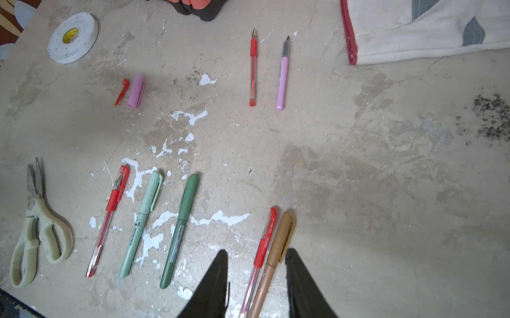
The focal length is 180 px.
Figure out the distance from the fingertips to the gold pen at x=277, y=245. I need it in meters. Return JSON.
Answer:
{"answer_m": 0.123}
Need the left-right offset of the uncapped pink pen at x=283, y=77 wrt the fingertips. I need it in meters. Return JSON. Count right as positive.
Answer:
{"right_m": 0.046}
Does the dark green pen at x=179, y=228 appear on the left or right relative to the tool tip? Return JSON.
Answer:
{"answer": "left"}
how much do we translate the arm in the plane at right angles to the fingers to target the uncapped red pen at x=252, y=69
I need it in meters. Return JSON. Count right and down as positive.
Answer:
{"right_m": 0.001, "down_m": -0.077}
I want to know how far the pale green pen at x=141, y=222 is from the camera. I need it in meters. Return JSON.
Answer:
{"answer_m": 0.248}
Is the pale green pen at x=141, y=222 on the left or right of the gripper as seen in the photo? Return JSON.
Answer:
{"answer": "left"}
Vertically, in the tool's frame, how far is it from the tool tip's line to the uncapped pink pen at x=283, y=77 (meters)? Return JSON. Count down as positive.
Answer:
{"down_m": -0.068}
Along the approach direction, how far must the gripper still advance to reach the dark green pen at x=179, y=228 (meters)? Return JSON.
Answer:
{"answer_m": 0.109}
